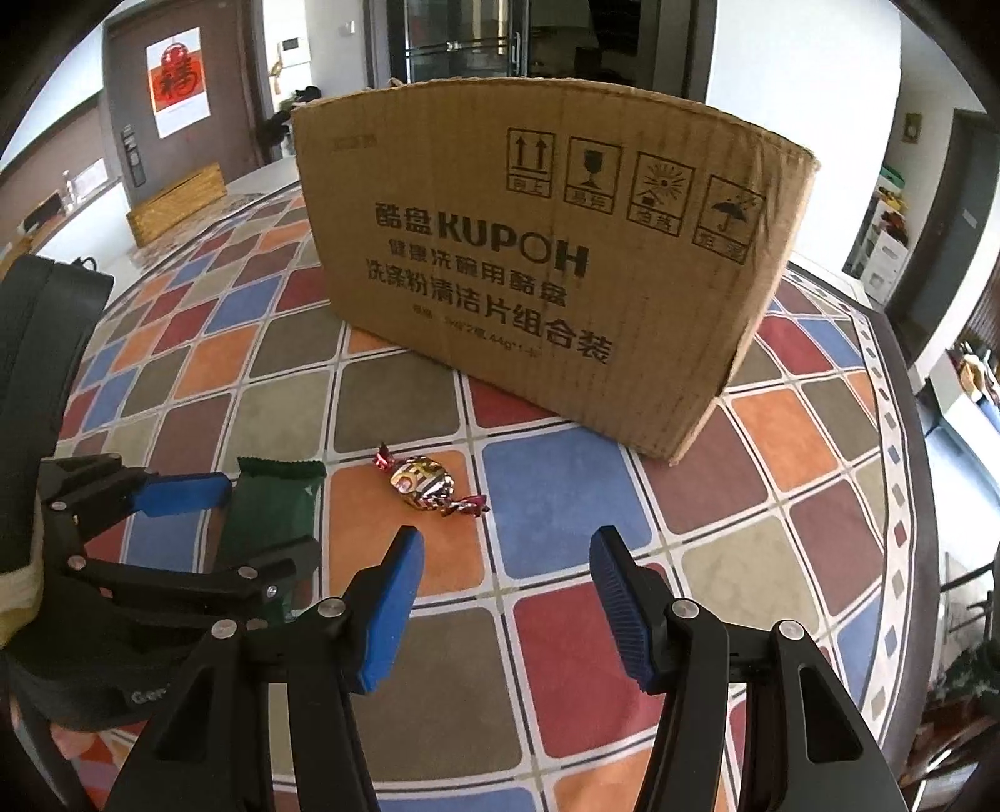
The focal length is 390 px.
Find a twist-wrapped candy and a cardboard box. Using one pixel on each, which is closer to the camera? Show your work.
Twist-wrapped candy: at (422, 480), depth ≈ 15.2 cm
Cardboard box: at (588, 246), depth ≈ 11.4 cm
Depths: 11.4 < 15.2
Closer to the camera: cardboard box
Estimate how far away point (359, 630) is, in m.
0.070
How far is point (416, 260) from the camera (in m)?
0.159
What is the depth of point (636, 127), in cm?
7.6
